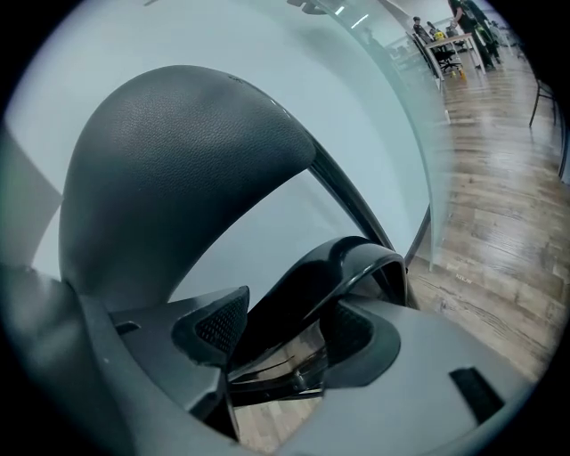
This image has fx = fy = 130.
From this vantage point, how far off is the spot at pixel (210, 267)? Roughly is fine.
around 222 mm
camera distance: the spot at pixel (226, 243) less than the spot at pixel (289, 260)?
yes
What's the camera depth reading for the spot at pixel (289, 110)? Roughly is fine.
around 200 mm
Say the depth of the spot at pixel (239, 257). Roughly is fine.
around 235 mm
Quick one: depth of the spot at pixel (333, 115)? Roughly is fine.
around 230 mm
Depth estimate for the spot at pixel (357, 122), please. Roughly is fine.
around 253 mm
